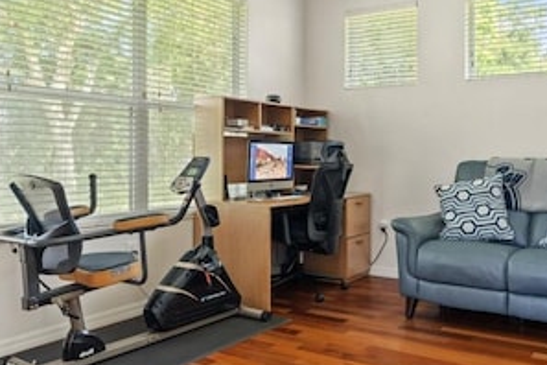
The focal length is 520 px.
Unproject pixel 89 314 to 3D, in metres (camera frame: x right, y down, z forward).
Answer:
(-1.08, 0.80, 3.56)

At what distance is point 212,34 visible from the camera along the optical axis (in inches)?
166

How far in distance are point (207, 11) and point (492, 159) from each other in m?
2.47

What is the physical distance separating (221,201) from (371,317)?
1.33 m

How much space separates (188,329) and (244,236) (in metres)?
0.70

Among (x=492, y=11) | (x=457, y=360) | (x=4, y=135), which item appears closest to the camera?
(x=457, y=360)

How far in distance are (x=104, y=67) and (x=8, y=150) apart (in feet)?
2.50

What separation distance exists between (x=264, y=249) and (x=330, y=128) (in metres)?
1.65

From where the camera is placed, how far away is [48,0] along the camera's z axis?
3.27 m

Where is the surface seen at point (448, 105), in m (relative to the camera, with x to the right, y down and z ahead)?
(1.45, -0.63, 4.05)

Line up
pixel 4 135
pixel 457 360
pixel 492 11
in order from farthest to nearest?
pixel 492 11 → pixel 4 135 → pixel 457 360

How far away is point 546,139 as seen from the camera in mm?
3540

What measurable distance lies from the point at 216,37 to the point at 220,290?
6.54 ft

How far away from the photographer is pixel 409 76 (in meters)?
4.29

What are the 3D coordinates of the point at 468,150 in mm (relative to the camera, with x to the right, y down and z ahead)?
(1575, -258, 3937)

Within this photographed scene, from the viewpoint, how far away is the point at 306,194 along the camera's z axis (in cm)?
424

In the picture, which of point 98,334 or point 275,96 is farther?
point 275,96

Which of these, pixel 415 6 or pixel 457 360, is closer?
pixel 457 360

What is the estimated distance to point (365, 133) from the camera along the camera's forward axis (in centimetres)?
456

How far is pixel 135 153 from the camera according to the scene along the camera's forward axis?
148 inches

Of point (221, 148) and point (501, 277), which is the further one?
point (221, 148)

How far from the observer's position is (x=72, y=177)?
11.3 feet

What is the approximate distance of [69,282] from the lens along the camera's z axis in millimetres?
2978
